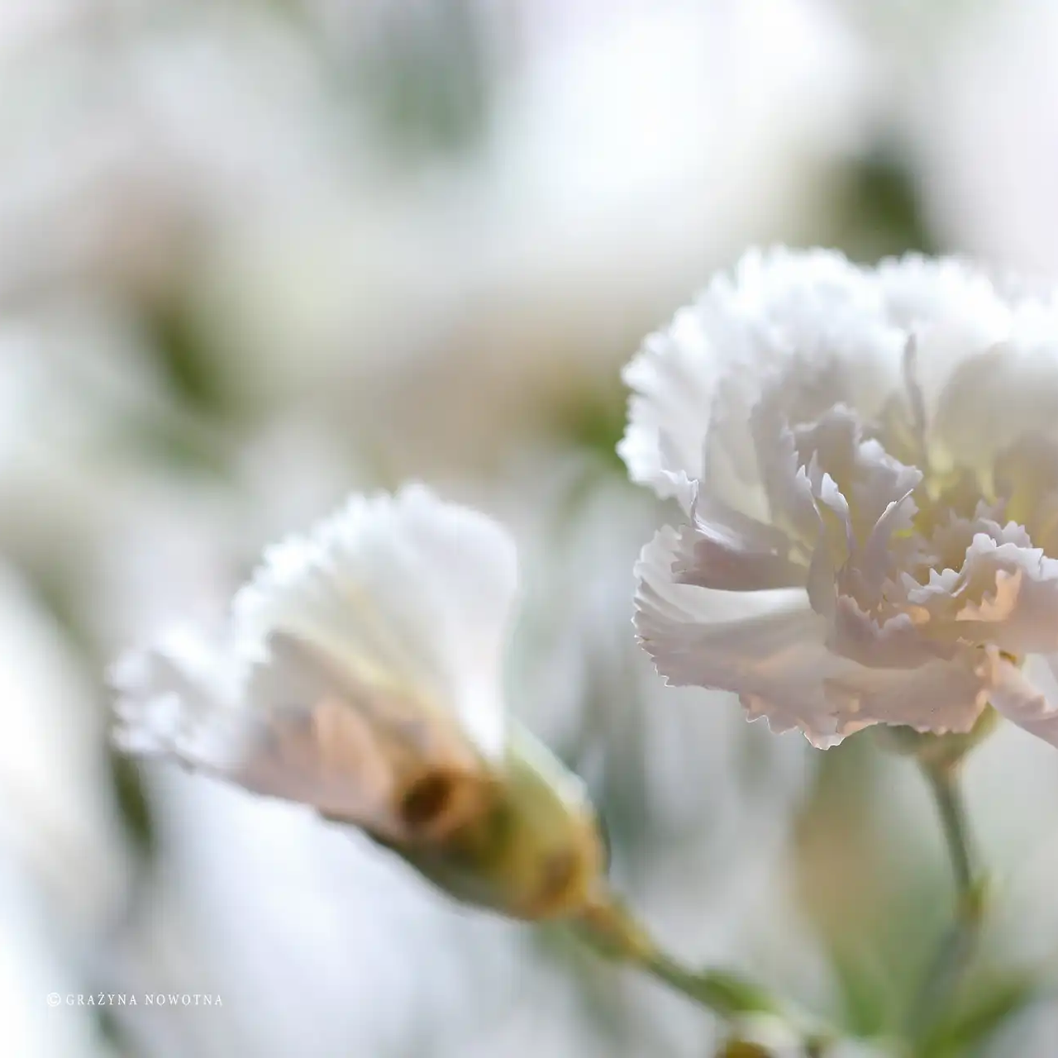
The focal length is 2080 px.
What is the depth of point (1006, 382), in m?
0.140
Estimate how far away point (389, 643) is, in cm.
16.2
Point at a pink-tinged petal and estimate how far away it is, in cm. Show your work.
Location: (785, 657)
Opposite edges: (636, 603), (969, 724)
Apparent size = sqrt((969 - 636)**2 + (724 - 603)**2) = 354 px
True size ~ 2.2 cm
Distance = focal length * true size / apparent size = 2080 * 2.2 / 354 = 12.9 cm
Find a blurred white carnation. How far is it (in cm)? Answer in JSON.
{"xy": [949, 503], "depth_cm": 14.4}
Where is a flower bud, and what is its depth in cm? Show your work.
Location: (506, 833)
Opposite edges: (400, 811), (603, 855)
Apparent size = sqrt((603 - 400)**2 + (855 - 811)**2) = 208 px
True size ~ 1.6 cm
Distance = focal length * true size / apparent size = 2080 * 1.6 / 208 = 16.0 cm
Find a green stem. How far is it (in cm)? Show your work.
Location: (965, 904)
Opposite edges: (921, 1044), (959, 759)
Apparent size = sqrt((959 - 921)**2 + (1044 - 759)**2) = 288 px
True size ~ 2.3 cm
Distance = focal length * true size / apparent size = 2080 * 2.3 / 288 = 16.6 cm
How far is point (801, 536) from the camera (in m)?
0.135
